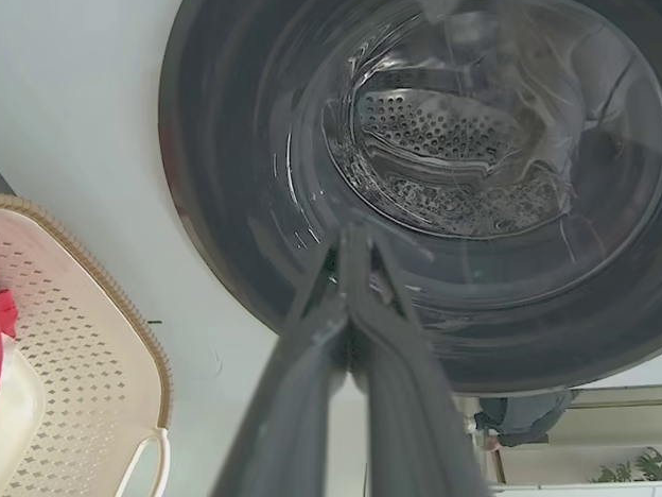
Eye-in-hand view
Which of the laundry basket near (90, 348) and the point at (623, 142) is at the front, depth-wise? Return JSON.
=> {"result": "point at (623, 142)"}
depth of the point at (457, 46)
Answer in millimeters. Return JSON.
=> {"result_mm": 372}
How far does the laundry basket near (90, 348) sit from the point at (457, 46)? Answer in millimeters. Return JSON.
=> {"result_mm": 422}
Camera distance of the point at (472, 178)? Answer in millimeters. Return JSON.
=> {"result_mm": 460}
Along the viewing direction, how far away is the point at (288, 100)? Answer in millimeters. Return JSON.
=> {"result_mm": 402}
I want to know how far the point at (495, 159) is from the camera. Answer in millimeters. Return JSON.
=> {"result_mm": 443}
